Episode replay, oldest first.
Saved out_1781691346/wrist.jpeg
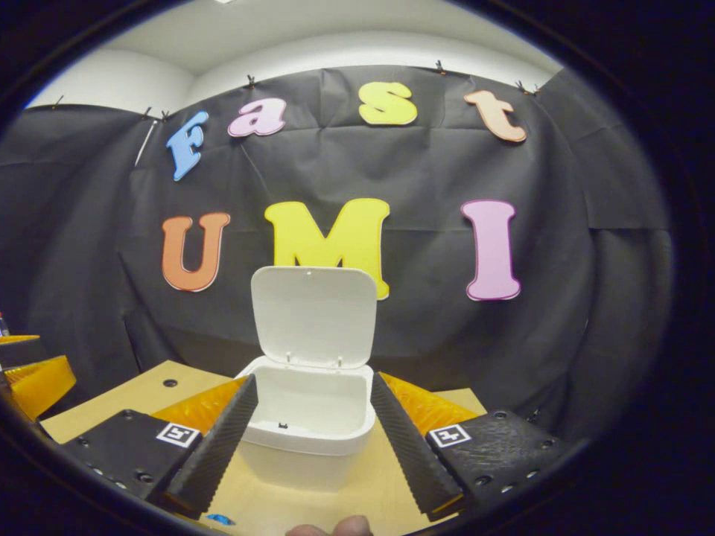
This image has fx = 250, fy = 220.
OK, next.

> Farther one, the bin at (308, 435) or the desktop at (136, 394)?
desktop
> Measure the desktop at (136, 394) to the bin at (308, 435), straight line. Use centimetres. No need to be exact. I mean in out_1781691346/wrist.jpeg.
67
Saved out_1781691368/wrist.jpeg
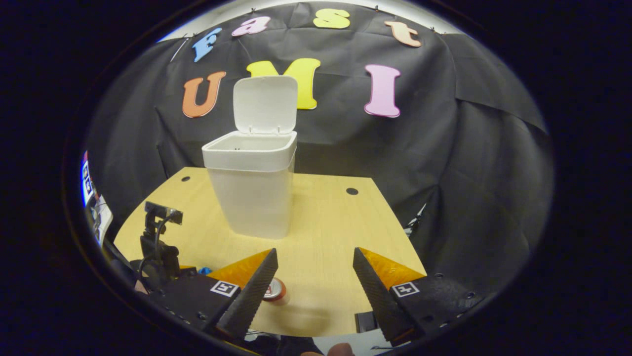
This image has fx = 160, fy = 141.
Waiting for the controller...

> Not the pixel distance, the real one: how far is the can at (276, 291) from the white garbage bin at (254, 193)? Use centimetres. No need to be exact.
24
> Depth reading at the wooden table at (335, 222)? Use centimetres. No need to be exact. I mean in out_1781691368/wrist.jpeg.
50
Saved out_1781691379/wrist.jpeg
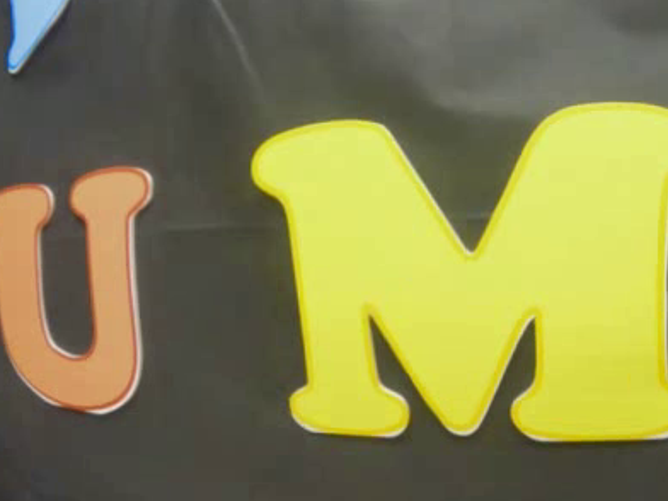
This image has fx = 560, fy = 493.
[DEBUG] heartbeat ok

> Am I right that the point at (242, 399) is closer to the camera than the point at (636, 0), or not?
No.
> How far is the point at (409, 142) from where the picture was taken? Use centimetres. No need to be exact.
41
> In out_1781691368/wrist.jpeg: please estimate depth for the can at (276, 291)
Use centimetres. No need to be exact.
21
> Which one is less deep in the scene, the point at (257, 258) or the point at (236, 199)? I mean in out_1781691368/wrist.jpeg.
point at (257, 258)
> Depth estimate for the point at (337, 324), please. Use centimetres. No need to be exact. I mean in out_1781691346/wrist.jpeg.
35
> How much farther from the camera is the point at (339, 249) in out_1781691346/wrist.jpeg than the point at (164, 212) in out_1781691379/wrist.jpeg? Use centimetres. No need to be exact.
11
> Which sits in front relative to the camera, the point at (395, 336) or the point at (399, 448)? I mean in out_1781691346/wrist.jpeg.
point at (399, 448)
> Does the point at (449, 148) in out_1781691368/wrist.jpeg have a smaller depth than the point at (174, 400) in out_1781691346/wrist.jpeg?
No.
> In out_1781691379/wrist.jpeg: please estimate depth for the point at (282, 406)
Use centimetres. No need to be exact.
47
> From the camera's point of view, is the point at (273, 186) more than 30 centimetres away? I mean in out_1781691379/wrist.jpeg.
Yes.
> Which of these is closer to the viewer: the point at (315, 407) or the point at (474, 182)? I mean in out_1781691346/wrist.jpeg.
point at (315, 407)
